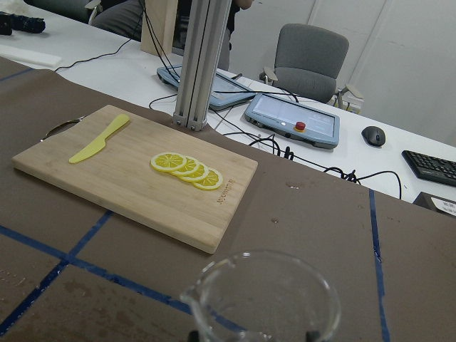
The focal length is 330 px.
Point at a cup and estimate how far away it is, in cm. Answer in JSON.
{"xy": [263, 303], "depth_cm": 40.4}
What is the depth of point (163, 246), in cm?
44.0
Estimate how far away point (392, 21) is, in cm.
215.9
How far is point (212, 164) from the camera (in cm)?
58.7
